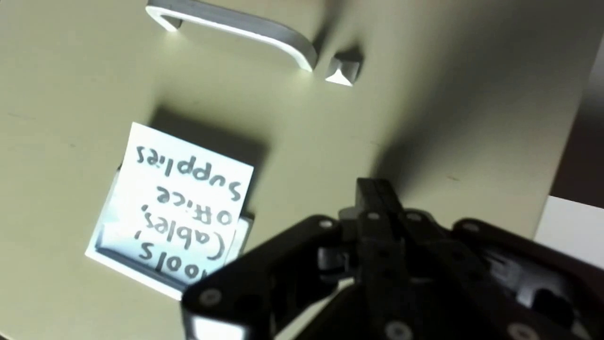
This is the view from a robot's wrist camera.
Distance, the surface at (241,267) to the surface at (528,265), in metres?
0.084 metres

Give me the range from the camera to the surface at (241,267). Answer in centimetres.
9.7 centimetres

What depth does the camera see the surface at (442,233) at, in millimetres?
116 millimetres

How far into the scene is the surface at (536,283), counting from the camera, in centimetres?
10.1 centimetres

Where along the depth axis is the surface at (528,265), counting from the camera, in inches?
4.0 inches

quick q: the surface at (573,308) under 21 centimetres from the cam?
Yep

